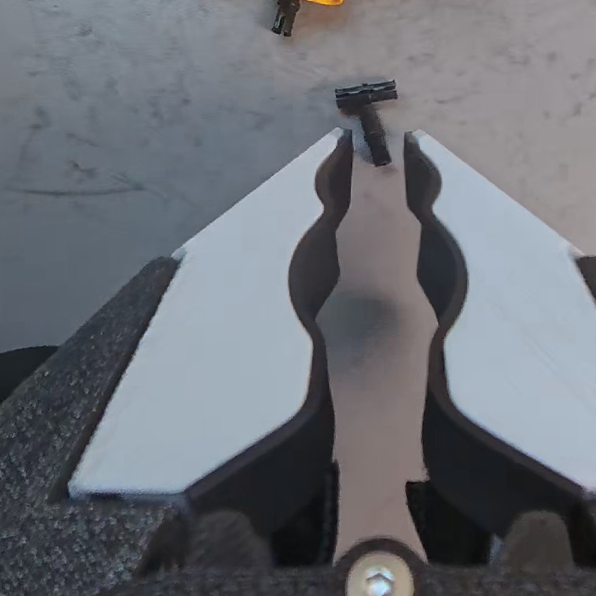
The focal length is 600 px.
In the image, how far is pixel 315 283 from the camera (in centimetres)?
10.2

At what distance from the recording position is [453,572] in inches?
2.36

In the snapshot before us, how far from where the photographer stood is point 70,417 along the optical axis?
0.257ft

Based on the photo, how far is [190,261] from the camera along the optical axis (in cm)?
9.7

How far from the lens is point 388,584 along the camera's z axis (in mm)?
58

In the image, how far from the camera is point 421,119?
5.94 inches
